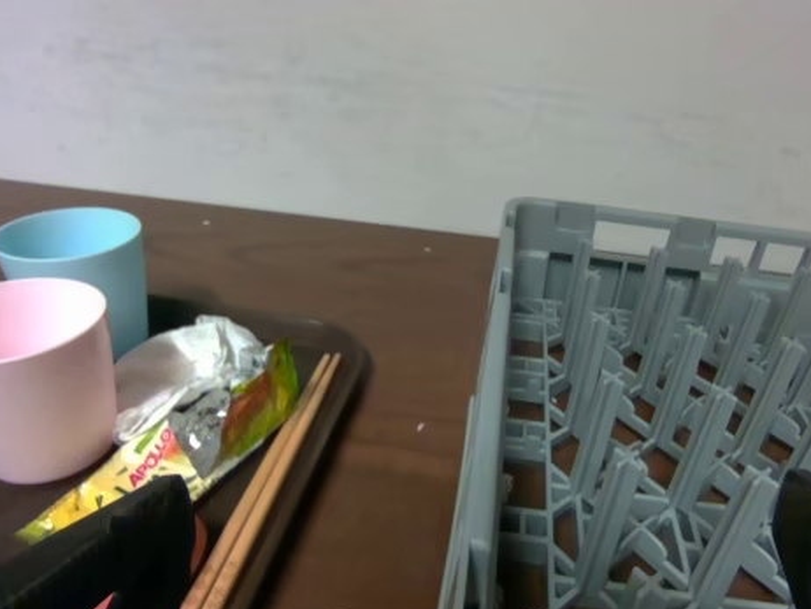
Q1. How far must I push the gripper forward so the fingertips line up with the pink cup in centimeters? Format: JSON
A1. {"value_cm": 14}

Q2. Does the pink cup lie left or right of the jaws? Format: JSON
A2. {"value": "left"}

